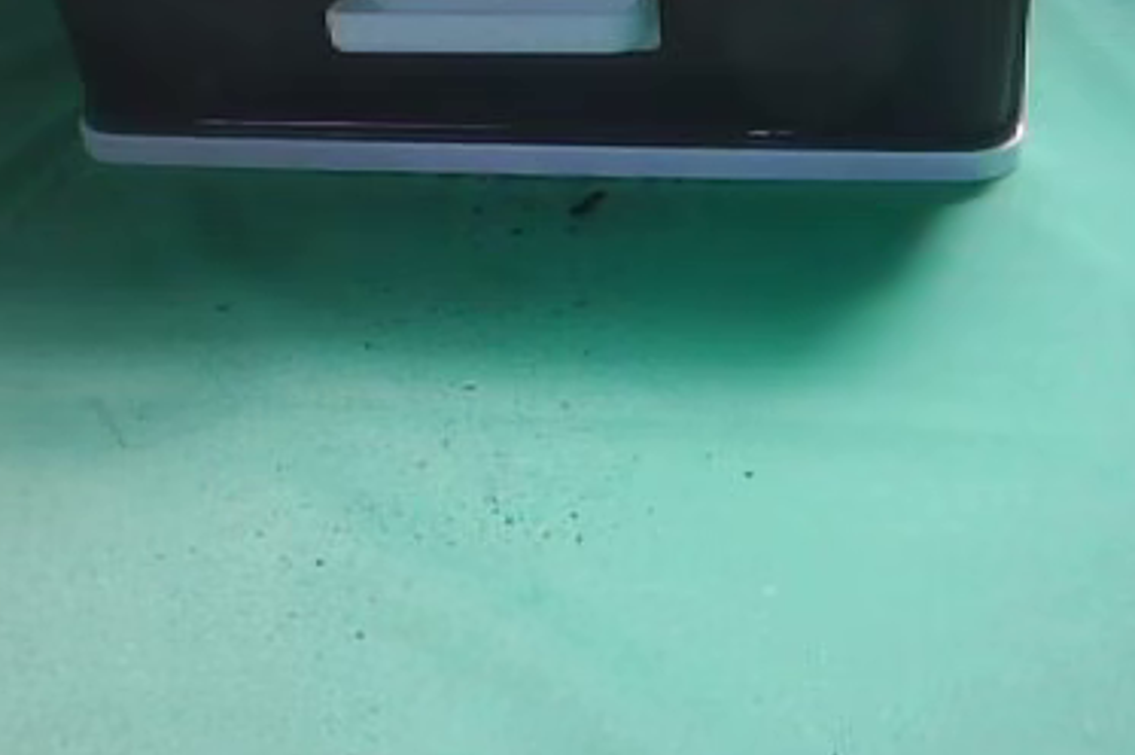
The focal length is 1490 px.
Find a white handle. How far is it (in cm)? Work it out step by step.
Position in the image: (384, 16)
Opposite edges: (330, 19), (658, 19)
Span in pixels = 658 - 330 = 328 px
Actual span ≈ 9.9 cm
Depth = focal length · actual span / span in pixels = 1490 · 9.9 / 328 = 45.0 cm
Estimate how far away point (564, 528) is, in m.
0.35
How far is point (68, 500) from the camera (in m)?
0.36
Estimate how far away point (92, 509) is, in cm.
36.1
